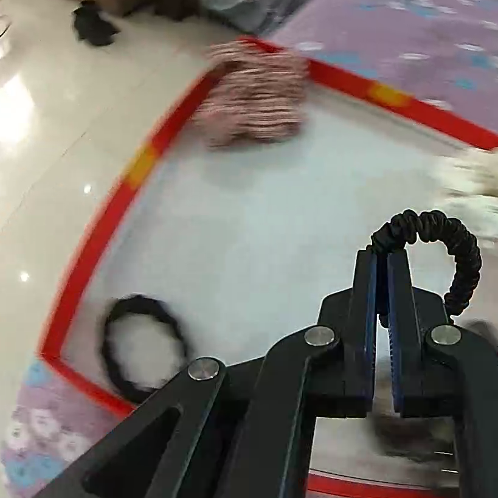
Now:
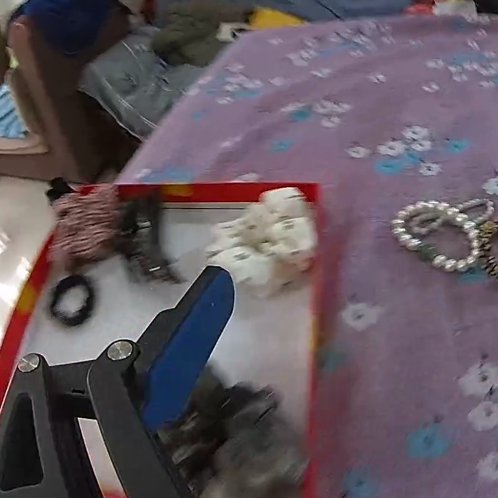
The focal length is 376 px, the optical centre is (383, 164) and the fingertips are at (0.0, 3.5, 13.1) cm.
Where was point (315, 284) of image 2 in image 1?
out of view
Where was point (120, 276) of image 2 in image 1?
[301, 175]
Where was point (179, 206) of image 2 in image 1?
[378, 111]
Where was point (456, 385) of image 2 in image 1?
out of view
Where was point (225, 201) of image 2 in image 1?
[434, 128]
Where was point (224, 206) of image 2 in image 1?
[429, 132]
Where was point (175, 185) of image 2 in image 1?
[389, 89]
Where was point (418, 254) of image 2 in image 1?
out of view
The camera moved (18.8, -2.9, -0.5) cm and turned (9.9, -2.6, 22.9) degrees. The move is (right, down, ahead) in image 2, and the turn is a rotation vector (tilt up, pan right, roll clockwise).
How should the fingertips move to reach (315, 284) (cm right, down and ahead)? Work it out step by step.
In image 1: out of view, so can't triangulate
Estimated depth ≈ 23.8 cm
Right of the camera ≈ -4.5 cm
Down from the camera ≈ 8.0 cm
Offset = (right, down, depth) − fingertips = (-4.5, 8.0, 23.8) − (0.0, 3.5, 13.1) = (-4.5, 4.5, 10.7) cm
Is that point where the fingertips would close? no
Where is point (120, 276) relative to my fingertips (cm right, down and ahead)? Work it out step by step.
In image 1: (301, 175)
Lens distortion: too large to triangulate
Estimated depth ≈ 24.6 cm
Right of the camera ≈ -21.9 cm
Down from the camera ≈ 9.3 cm
Offset = (right, down, depth) − fingertips = (-21.9, 9.3, 24.6) − (0.0, 3.5, 13.1) = (-21.9, 5.8, 11.5) cm
Is that point where the fingertips would close? no
